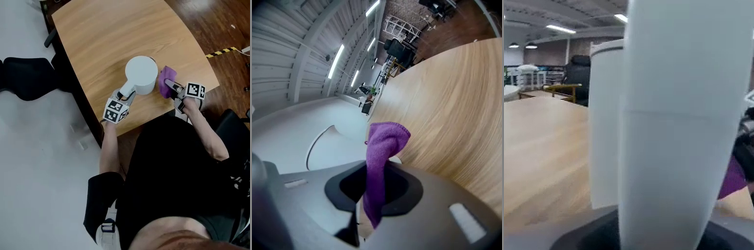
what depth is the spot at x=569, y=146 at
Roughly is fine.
46 cm.

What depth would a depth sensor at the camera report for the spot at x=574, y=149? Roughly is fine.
44 cm.

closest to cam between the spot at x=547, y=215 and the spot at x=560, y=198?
The spot at x=547, y=215.

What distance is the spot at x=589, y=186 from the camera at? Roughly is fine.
30 cm.

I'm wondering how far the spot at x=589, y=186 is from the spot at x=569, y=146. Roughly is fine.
20 cm.

